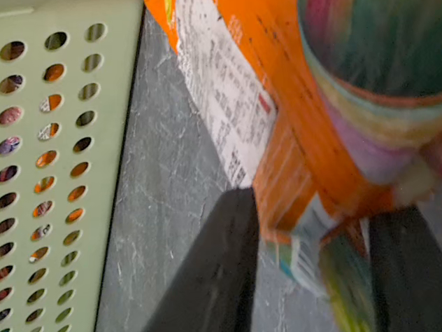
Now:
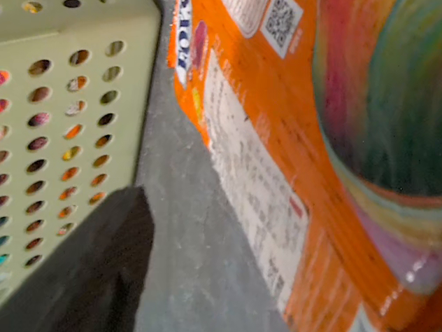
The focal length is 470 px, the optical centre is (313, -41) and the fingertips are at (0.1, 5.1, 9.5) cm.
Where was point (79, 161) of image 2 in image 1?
[55, 169]
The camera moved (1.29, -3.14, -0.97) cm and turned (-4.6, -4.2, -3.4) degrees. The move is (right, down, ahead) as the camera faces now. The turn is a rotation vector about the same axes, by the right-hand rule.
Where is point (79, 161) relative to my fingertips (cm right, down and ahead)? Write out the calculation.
Same point in image 1: (55, 169)
Lens distortion: small
Without the rotation = (55, 169) rotated by (4.6, 4.2, 3.4) degrees = (95, 105)
Shift in y = 105 - 161 = -56 px
Pixels from centre = 105 - (-41) = 146 px
Depth = (focal length · move down - pixels from centre · move ahead) / shift = (470 · (-3.14) - 146 · (-0.97)) / (-56) = (-1475.8 - (-141.62)) / (-56) = -1334.18 / (-56) = 23.8 cm
Right of the camera ≈ -11.9 cm
Down from the camera ≈ 9.6 cm
Offset = (right, down, depth) - fingertips = (-11.9, 9.6, 23.8) - (0.1, 5.1, 9.5) = (-12.0, 4.5, 14.3) cm
Would closing now pinch that exact spot? no
